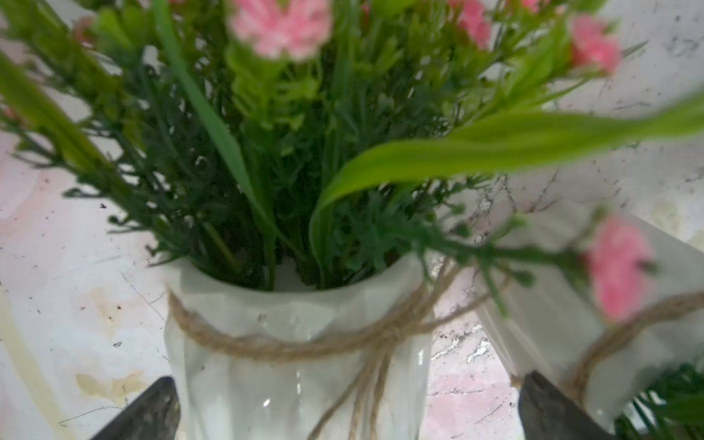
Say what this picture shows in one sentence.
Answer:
A white pot tied with twine holds green foliage and pink flowers, with a similar white pot lying tilted beside it and dark gripper tips at the bottom edge.
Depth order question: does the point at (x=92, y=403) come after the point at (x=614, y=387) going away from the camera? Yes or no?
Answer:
yes
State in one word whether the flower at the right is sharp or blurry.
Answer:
Blurry
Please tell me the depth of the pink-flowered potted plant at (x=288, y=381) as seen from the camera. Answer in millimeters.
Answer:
Around 87 millimetres.
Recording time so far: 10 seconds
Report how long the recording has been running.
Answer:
10 seconds
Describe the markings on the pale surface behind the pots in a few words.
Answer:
Dark specks and faint pink and yellow patches
